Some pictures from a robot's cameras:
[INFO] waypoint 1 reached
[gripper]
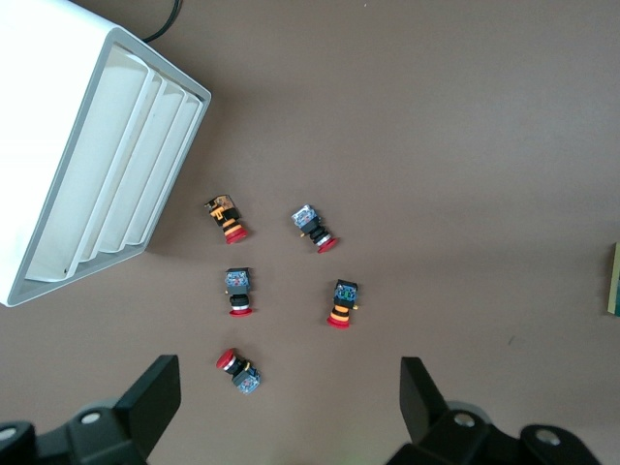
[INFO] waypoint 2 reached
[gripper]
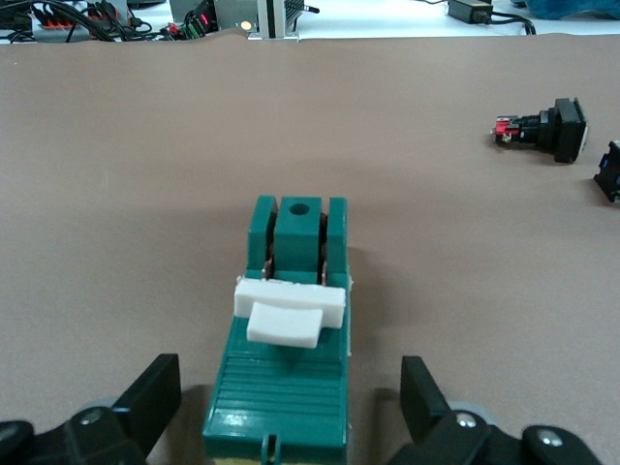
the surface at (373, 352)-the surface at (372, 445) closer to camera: the surface at (372, 445)
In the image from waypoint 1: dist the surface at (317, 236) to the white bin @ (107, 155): 0.319 m
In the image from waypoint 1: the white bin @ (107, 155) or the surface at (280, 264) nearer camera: the white bin @ (107, 155)
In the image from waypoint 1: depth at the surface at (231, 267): 0.641 m
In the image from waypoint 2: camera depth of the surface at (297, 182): 0.271 m
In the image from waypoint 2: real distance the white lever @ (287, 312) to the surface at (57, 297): 0.139 m
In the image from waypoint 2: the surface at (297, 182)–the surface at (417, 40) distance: 0.459 m
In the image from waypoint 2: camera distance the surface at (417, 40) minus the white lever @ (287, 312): 0.472 m
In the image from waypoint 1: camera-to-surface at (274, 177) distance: 0.615 m
